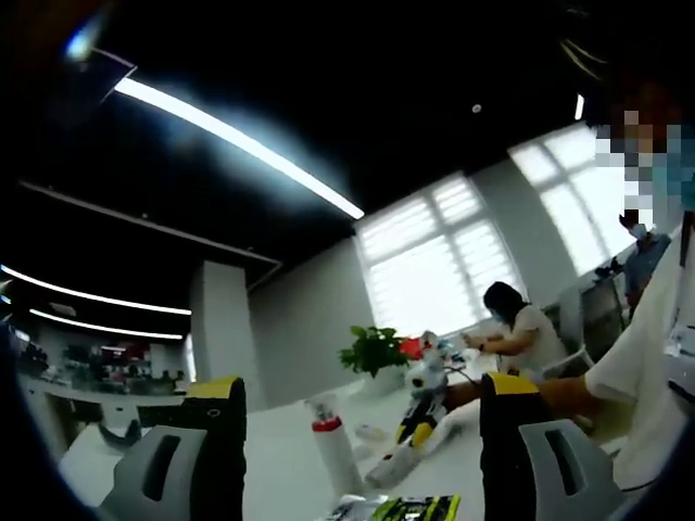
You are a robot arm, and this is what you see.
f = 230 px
In this image, which is closer: the spot at (286, 224) or the spot at (262, 114)?
=> The spot at (262, 114).
What is the distance between the spot at (329, 176) and the spot at (248, 169), measured point to point? A rough figure will do. Write numbers in words.
=> Ninety-five centimetres.
Which would the camera see as farther away: the spot at (248, 169) or the spot at (255, 388)?
=> The spot at (255, 388).
Out of the spot at (329, 176) and the spot at (280, 294), which is closer in?
=> The spot at (329, 176).
What is the Euclidean distance between the spot at (316, 160) and the spot at (280, 294)? A rough figure will do. Write numbers in words.
=> Two hundred twenty-five centimetres.
Where along the depth axis is the spot at (316, 160), counting from the camera? A rough figure will do. Write numbers in words.
=> Two hundred twenty-six centimetres.
